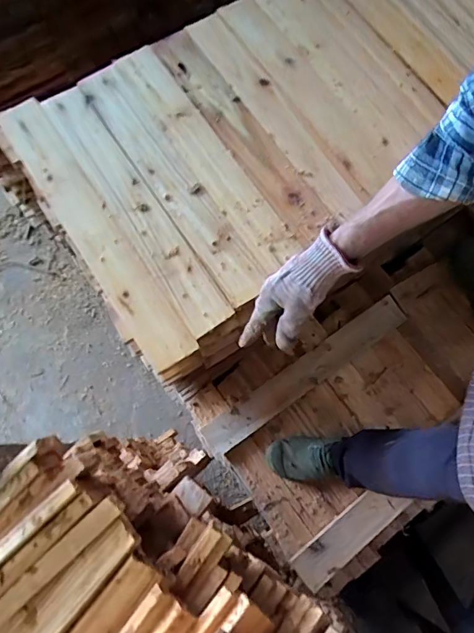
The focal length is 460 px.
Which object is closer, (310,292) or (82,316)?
(310,292)

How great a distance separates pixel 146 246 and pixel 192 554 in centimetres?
45.7

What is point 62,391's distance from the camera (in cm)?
219.7

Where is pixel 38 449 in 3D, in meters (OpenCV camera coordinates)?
(-0.268, 0.179, 0.613)

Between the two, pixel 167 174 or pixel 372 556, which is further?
pixel 372 556

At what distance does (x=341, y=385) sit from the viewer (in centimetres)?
106.0

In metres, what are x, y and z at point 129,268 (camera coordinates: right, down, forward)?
(-0.164, -0.073, 0.695)

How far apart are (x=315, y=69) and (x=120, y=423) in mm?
1786

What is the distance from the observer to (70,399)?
2159mm

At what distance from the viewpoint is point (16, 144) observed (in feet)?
2.584

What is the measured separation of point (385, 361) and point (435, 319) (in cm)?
17.4

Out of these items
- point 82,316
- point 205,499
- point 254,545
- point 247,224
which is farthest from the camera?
point 82,316

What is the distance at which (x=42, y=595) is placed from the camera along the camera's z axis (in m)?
0.626

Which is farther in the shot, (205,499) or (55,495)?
(205,499)

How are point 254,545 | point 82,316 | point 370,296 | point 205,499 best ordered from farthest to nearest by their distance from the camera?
point 82,316 → point 254,545 → point 370,296 → point 205,499

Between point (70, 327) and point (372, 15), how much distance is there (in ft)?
6.497

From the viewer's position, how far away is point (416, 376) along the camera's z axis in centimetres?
108.7

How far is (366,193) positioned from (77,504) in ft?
2.083

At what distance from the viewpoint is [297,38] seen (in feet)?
2.694

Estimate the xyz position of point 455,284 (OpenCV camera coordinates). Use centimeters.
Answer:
(55.3, -8.1, 115.2)

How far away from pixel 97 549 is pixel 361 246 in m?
0.522

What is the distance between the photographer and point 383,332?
1094 millimetres

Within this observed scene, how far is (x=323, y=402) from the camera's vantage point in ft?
3.440
